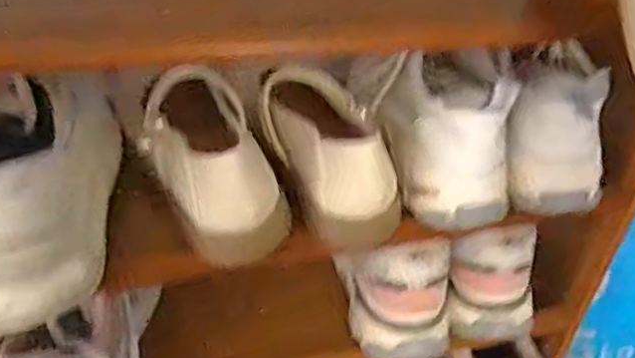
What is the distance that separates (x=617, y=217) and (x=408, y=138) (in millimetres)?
202

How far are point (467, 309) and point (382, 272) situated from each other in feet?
0.36

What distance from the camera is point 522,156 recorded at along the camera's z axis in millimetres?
485

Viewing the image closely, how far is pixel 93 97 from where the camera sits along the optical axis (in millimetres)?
543

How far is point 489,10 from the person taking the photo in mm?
559

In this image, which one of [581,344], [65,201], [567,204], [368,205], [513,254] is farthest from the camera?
[581,344]

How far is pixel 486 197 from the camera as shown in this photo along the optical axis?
0.46m

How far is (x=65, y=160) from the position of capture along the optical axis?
1.286 ft

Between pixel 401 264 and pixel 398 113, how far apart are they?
12.4 centimetres

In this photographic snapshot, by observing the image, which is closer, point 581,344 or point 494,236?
point 494,236

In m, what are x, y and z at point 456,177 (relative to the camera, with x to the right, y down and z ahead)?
(0.100, -0.001, 0.461)

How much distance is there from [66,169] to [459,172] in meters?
0.26

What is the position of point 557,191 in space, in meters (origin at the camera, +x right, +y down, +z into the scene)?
(0.183, 0.010, 0.483)

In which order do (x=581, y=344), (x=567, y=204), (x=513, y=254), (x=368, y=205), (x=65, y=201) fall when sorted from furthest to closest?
(x=581, y=344) > (x=513, y=254) > (x=567, y=204) > (x=368, y=205) > (x=65, y=201)

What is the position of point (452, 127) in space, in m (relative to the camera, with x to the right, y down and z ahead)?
(0.096, -0.037, 0.454)

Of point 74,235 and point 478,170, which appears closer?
point 74,235

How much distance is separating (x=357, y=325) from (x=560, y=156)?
0.23 m

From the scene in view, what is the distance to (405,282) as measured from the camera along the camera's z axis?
523 millimetres

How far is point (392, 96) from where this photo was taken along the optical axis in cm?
50.3

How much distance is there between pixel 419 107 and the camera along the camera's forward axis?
471 millimetres

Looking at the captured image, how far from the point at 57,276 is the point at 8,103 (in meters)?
0.10

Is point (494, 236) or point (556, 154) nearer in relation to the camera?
point (556, 154)

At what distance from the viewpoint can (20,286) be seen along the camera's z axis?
0.36 meters
